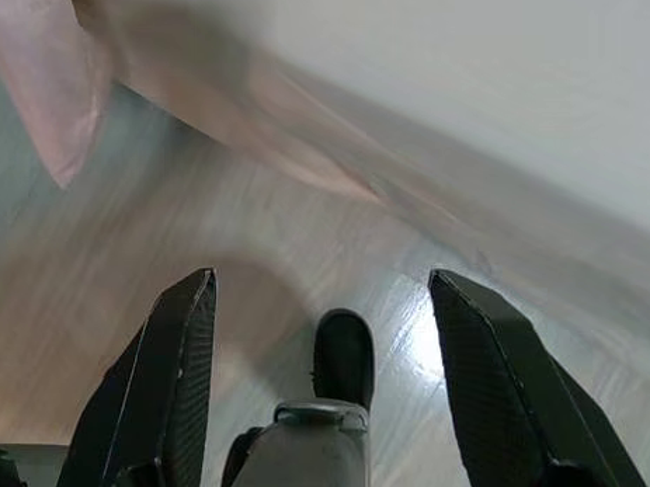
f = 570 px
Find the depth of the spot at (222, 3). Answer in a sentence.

The camera sees the spot at (222, 3) at a depth of 9.4 inches.

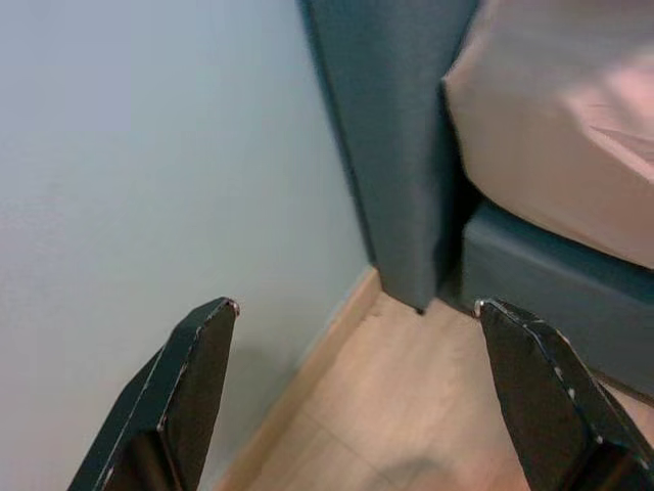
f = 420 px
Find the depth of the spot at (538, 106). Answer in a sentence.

The camera sees the spot at (538, 106) at a depth of 13.9 inches.

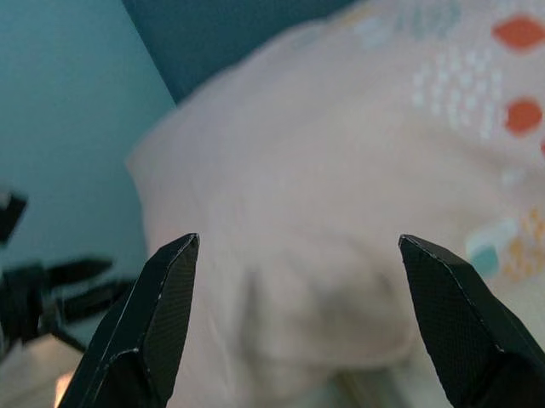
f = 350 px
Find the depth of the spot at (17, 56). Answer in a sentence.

The camera sees the spot at (17, 56) at a depth of 17.5 inches.

